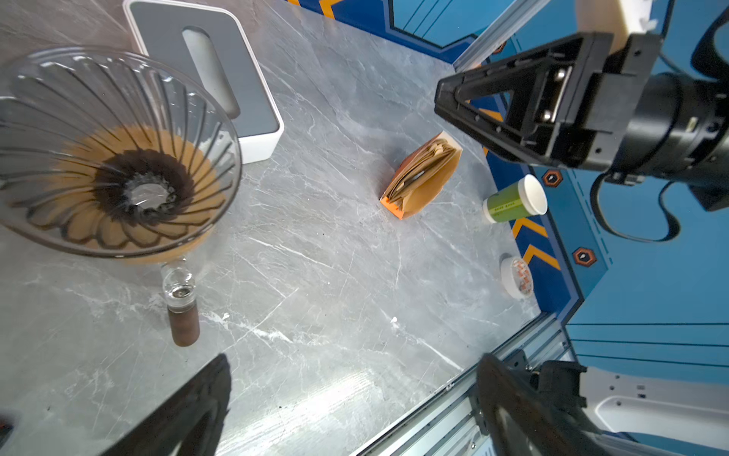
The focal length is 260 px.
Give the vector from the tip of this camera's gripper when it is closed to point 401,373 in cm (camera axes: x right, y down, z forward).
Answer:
(7.3, 16.6, 30.1)

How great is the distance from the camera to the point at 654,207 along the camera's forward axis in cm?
53.3

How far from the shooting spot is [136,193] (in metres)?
0.190

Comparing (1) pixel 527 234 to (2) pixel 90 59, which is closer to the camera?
(2) pixel 90 59

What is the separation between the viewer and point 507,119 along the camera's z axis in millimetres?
217

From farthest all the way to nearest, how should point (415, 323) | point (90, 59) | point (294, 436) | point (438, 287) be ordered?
1. point (438, 287)
2. point (415, 323)
3. point (294, 436)
4. point (90, 59)

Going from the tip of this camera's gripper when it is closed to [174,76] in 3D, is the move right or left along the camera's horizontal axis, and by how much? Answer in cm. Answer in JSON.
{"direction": "left", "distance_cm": 11.1}

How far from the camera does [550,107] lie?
0.496ft

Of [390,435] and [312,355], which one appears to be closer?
[312,355]

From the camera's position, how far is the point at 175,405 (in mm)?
70

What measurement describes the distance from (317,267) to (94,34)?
380 mm

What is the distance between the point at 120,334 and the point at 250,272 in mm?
129

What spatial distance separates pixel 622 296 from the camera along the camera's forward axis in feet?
1.908

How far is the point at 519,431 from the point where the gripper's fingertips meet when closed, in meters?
0.053

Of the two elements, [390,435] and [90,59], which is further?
[390,435]

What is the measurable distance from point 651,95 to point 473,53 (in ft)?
2.528

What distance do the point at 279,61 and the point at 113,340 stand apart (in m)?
0.425

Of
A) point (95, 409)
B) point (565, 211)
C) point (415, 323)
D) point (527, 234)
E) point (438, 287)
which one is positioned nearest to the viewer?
point (95, 409)

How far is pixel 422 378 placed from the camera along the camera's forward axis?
16.23 inches

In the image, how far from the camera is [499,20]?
702 mm

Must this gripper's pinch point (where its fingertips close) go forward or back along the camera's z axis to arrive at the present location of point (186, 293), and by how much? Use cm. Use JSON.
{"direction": "forward", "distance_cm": 9.9}

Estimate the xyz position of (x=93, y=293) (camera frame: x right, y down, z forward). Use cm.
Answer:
(-25.1, 6.3, 24.5)

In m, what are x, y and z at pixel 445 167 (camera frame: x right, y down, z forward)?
(0.155, -0.091, 0.440)

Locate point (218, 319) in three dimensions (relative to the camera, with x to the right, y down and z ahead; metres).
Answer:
(-0.156, 0.102, 0.292)

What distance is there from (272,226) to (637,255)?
2.500 feet

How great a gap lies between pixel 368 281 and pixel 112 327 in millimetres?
304

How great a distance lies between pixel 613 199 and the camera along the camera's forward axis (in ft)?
1.907
